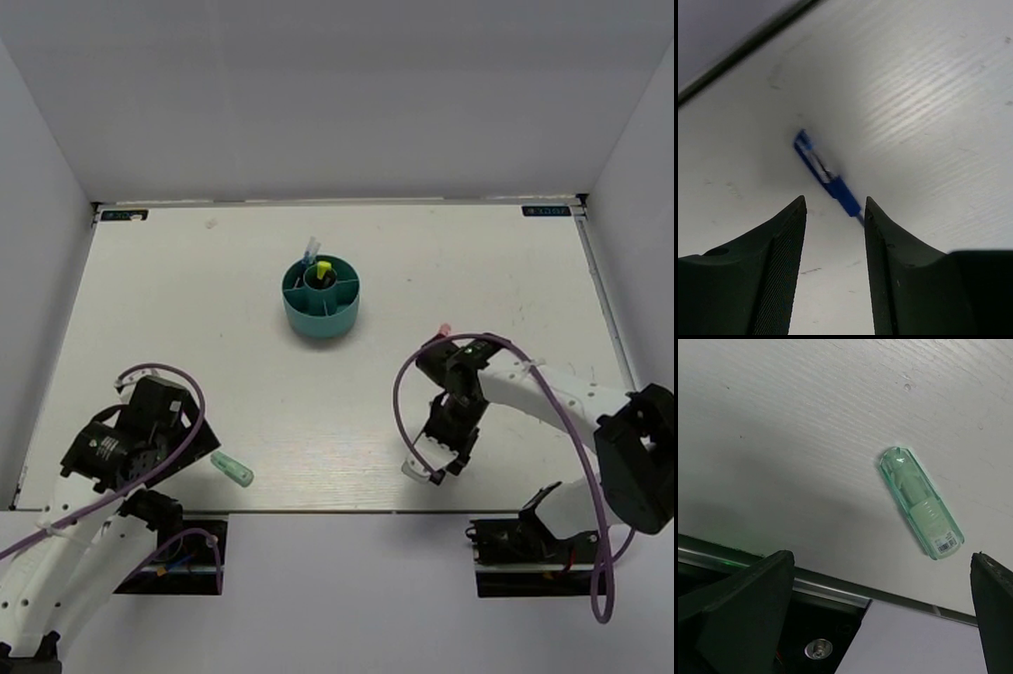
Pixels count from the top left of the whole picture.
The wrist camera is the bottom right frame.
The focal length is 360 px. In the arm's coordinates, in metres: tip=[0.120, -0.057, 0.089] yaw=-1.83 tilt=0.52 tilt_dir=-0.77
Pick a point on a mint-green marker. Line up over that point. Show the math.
Mint-green marker: pixel (920, 505)
Going straight down, the gripper lands at: (850, 492)
Gap right in the picture ≈ 0.043 m
Gap up in the picture ≈ -0.009 m
Picture right, in the arm's axes = (cos(yaw), sin(yaw)) = (cos(-1.83), sin(-1.83)) = (-0.256, -0.967)
Picture up, in the arm's axes = (-sin(yaw), cos(yaw)) = (0.967, -0.256)
Move = gap right * picture right + gap up * picture up = 0.043 * (-0.256, -0.967) + (-0.009) * (0.967, -0.256) = (-0.020, -0.039) m
New position = tip + move = (0.120, -0.057) + (-0.020, -0.039) = (0.100, -0.096) m
Distance to move = sqrt((-0.020)^2 + (-0.039)^2) = 0.044 m
Already lined up (within 0.02 m)? 0.044 >= 0.02, so no
